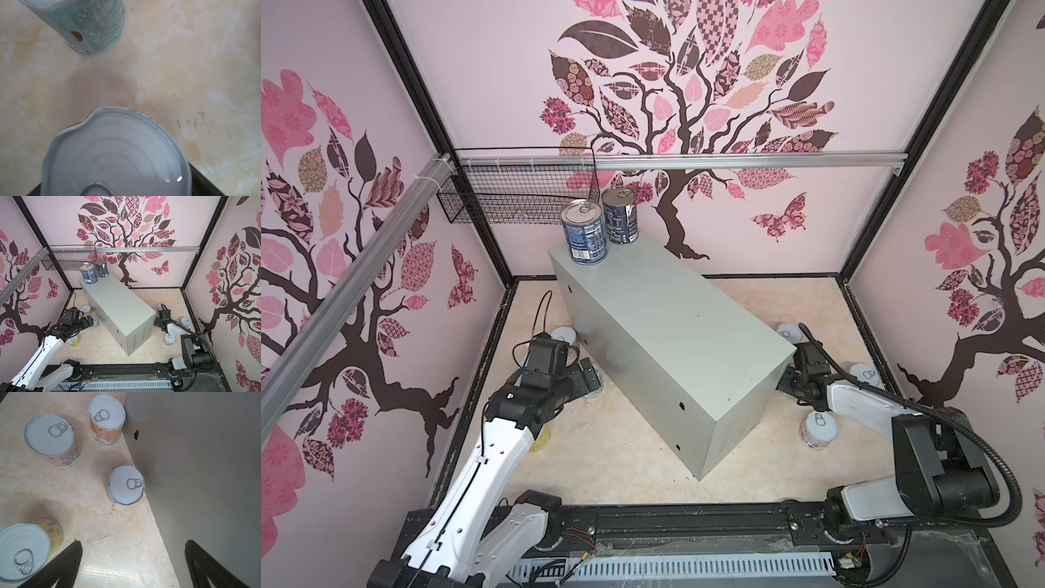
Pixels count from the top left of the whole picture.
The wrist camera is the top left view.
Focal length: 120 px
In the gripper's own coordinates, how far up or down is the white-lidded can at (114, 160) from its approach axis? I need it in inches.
up 1.4 in
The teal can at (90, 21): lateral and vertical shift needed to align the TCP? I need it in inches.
left 0.9 in, up 3.7 in
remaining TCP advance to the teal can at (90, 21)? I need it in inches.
~1.6 in
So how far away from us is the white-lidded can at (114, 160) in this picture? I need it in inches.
~2.3 in
